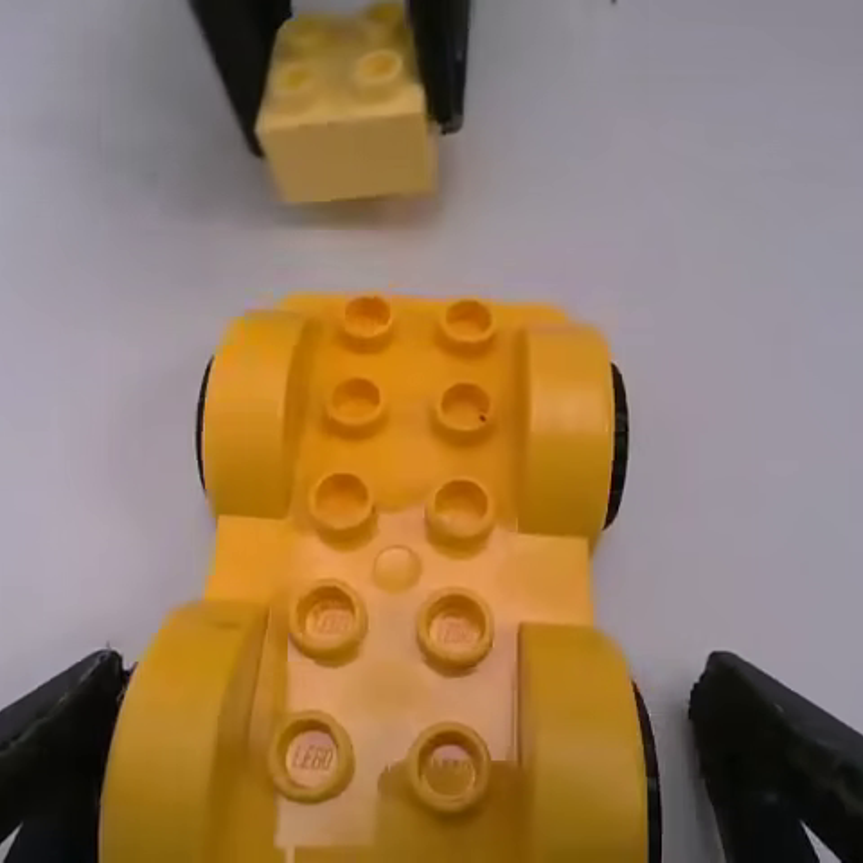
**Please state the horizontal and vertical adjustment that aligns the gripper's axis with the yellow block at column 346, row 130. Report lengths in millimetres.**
Left by 11 mm, up by 67 mm

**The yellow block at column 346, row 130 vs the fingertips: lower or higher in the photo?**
Higher

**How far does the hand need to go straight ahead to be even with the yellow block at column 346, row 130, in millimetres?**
70 mm

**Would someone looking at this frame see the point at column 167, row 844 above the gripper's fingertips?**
No

